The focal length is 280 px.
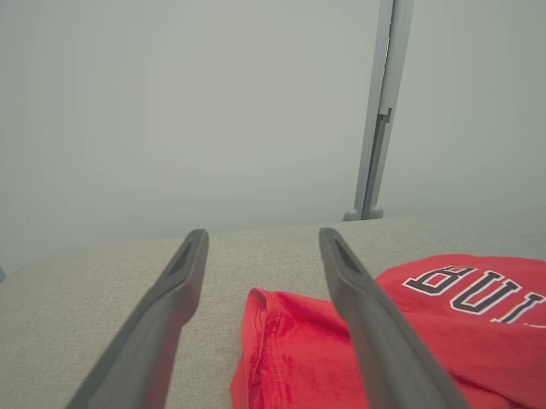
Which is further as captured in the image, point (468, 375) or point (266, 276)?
point (266, 276)

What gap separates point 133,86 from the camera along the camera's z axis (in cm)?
56.4

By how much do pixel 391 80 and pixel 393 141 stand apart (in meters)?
0.143

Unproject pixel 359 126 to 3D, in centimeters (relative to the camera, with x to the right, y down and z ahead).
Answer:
(21.0, -18.8, 68.1)

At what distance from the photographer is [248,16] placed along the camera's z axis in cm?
55.1

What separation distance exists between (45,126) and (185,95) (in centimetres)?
29.8

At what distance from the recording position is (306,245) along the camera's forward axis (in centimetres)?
39.1

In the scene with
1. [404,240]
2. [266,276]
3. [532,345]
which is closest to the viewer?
[532,345]

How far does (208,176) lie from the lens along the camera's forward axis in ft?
2.188

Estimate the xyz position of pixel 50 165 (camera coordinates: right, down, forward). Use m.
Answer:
(-0.488, -0.086, 0.593)

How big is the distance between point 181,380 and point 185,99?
537 mm

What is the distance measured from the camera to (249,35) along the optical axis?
56.5 cm

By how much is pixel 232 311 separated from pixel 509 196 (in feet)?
3.119

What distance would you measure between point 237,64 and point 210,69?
57mm

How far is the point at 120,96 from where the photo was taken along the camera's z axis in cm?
56.8

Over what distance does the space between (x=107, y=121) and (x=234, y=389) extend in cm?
58.8

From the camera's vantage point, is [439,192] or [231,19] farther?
[439,192]

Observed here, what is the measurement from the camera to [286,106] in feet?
2.075

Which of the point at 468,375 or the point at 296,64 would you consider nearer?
the point at 468,375

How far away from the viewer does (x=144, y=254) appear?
0.388 meters

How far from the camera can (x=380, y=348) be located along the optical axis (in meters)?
0.062

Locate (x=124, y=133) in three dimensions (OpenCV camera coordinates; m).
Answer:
(-0.320, -0.154, 0.596)

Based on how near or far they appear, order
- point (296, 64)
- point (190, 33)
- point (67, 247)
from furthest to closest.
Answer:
point (67, 247), point (296, 64), point (190, 33)
